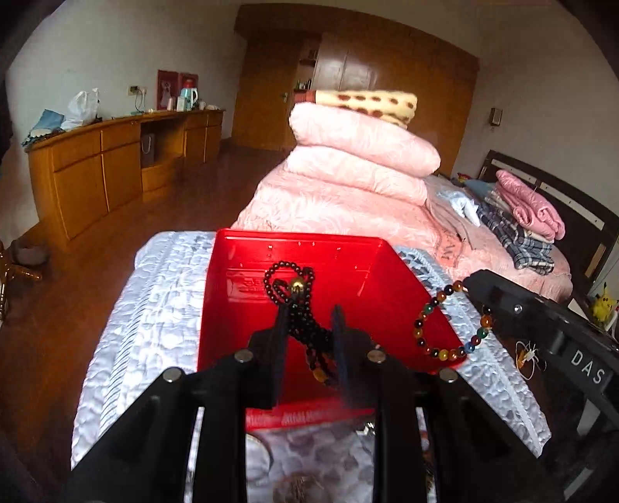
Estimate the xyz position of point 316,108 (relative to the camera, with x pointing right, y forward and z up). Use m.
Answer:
(0.026, 0.840, 0.575)

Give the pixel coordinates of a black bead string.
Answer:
(292, 294)

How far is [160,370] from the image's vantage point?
0.181 metres

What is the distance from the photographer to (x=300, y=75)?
2.851 metres

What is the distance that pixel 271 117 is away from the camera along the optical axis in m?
3.405

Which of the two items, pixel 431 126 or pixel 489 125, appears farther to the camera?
pixel 431 126

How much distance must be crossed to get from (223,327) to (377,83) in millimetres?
3545

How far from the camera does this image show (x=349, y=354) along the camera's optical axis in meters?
0.082

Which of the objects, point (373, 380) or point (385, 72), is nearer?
point (373, 380)

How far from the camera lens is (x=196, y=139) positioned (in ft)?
6.631

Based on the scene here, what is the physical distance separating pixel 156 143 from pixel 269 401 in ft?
7.598

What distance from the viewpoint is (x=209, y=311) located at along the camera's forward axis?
0.205 meters

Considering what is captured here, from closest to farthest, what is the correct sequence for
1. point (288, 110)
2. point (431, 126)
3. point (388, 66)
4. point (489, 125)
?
point (489, 125) < point (388, 66) < point (431, 126) < point (288, 110)

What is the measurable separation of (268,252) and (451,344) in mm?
261

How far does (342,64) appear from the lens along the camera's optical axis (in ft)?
8.283

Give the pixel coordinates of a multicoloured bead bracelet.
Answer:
[445,329]

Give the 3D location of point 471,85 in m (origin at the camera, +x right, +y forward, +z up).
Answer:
(2.425, 2.278, 2.506)

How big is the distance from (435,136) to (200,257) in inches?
144.37

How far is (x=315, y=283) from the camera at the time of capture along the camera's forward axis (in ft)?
1.150
